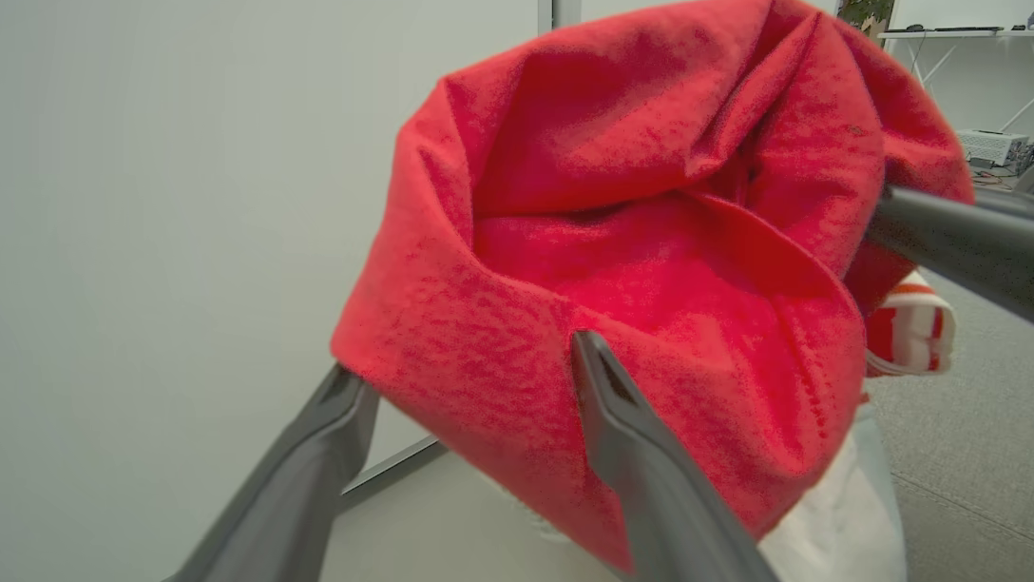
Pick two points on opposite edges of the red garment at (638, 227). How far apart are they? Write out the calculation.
Real size ~ 12.1 cm
Edges: (441, 79), (859, 393)
Size in the image = sqrt((859 - 441)**2 + (393 - 79)**2) = 523 px
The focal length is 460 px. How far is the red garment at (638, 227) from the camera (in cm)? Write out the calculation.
Depth = focal length * real size / size in the image = 460 * 12.1 / 523 = 10.6 cm
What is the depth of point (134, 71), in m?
0.384
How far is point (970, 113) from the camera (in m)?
2.561
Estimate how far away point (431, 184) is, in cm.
9.3
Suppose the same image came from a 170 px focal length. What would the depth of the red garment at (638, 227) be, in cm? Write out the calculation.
Depth = focal length * real size / size in the image = 170 * 12.1 / 523 = 3.9 cm
